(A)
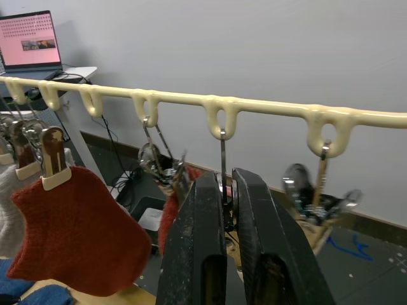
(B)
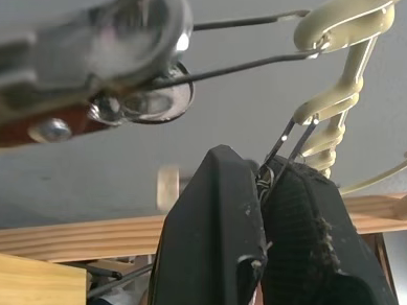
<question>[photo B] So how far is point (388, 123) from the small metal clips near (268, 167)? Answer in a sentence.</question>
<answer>The estimated distance from the small metal clips near (268, 167) to point (388, 123) is 0.562 m.</answer>
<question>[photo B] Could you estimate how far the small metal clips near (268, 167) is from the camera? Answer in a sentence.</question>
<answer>In camera coordinates, the small metal clips near (268, 167) has a depth of 0.095 m.</answer>
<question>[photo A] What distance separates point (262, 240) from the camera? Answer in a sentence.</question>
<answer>The estimated depth of point (262, 240) from the camera is 0.063 m.</answer>
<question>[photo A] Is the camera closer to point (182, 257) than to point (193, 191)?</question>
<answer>Yes</answer>
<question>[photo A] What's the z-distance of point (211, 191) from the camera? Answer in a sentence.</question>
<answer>Point (211, 191) appears at a camera distance of 0.079 m.</answer>
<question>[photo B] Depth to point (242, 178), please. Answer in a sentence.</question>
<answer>Along the camera's viewing axis, point (242, 178) is 0.079 m out.</answer>
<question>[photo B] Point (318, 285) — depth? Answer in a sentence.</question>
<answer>The camera sees point (318, 285) at a depth of 0.064 m.</answer>
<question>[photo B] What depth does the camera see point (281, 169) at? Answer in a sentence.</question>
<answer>The camera is separated from point (281, 169) by 0.089 m.</answer>
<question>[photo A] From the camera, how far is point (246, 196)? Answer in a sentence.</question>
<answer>Relative to the camera, point (246, 196) sits at a depth of 0.079 m.</answer>
